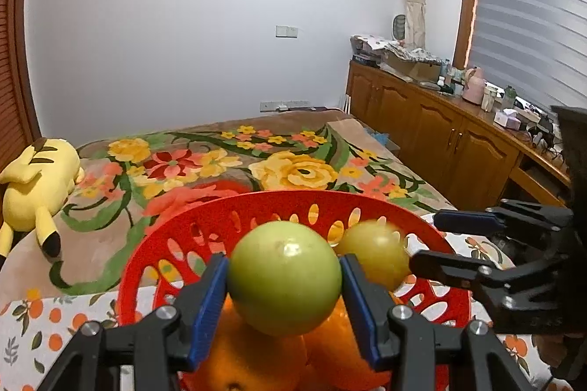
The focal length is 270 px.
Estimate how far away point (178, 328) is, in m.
0.070
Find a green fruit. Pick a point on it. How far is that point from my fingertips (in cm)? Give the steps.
Where the fingertips would meet: pixel (285, 260), depth ≈ 13.1 cm
Green fruit: pixel (284, 276), depth ≈ 9.2 cm
Forward = object depth - fingertip depth = 9.2 - 13.1 = -3.9 cm
Right of the fingertips ≈ 0.0 cm
Down from the fingertips ≈ -0.4 cm
Total distance = sqrt(forward^2 + right^2 + down^2) = sqrt((-3.9)^2 + 0.0^2 + (-0.4)^2) = 3.9 cm
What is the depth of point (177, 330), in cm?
7.0
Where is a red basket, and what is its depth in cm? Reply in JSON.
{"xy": [218, 224], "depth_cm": 24.3}
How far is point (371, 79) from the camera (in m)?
1.887
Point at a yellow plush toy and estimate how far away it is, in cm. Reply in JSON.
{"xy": [59, 169], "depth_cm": 64.8}
